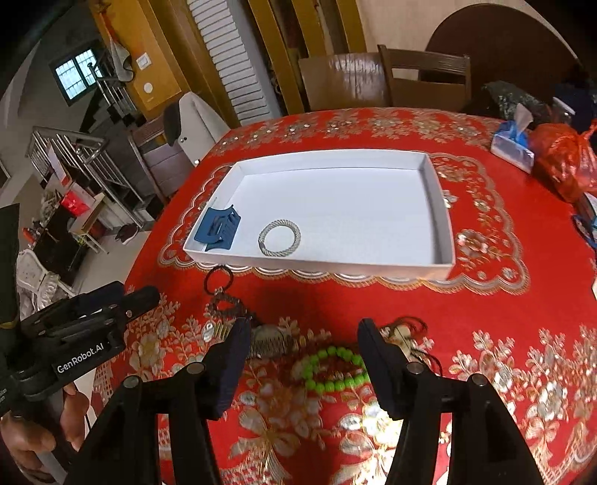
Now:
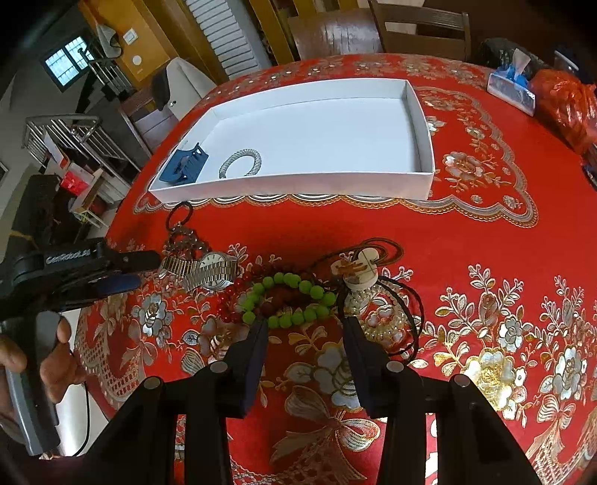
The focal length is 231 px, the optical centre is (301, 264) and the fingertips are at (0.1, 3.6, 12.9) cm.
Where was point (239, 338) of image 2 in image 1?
[298, 399]
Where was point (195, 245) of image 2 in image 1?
[243, 314]
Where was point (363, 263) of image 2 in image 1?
[399, 339]
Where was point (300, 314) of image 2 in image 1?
[351, 379]
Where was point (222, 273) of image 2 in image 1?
[280, 347]
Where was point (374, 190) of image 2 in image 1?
[404, 275]
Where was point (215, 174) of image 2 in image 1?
[255, 243]
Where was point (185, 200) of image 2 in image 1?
[222, 264]
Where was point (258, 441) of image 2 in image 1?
[316, 475]
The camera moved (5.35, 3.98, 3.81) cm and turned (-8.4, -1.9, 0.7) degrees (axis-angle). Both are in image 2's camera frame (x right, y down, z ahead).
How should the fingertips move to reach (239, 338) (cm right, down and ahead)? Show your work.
In image 1: (298, 399)
Lens distortion: significant, but it mostly cancels in the depth
With the camera's turn undone = (298, 399) rotated by (8.4, 1.9, -0.7) degrees = (307, 357)
Disparity in x = 307 - 239 = 68 px
Pixels from centre = 307 - 301 = 6 px
Depth = (focal length * move right - pixels from centre * move ahead) / disparity = (231 * 5.35 - 6 * 3.81) / 68 = (1235.85 - 22.86) / 68 = 1212.99 / 68 = 17.8 cm
Right of the camera ≈ -5.1 cm
Down from the camera ≈ 6.0 cm
From the fingertips = (right, down, depth) - fingertips = (-5.1, 6.0, 17.8) - (0.1, 3.6, 12.9) = (-5.2, 2.4, 4.9) cm
Between the fingers? no
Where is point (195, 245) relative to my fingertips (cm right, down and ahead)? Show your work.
In image 1: (243, 314)
Lens distortion: too large to triangulate
Depth by eye ≈ 22.2 cm
Right of the camera ≈ -11.0 cm
Down from the camera ≈ -2.0 cm
From the fingertips = (right, down, depth) - fingertips = (-11.0, -2.0, 22.2) - (0.1, 3.6, 12.9) = (-11.1, -5.6, 9.3) cm
Between the fingers? no
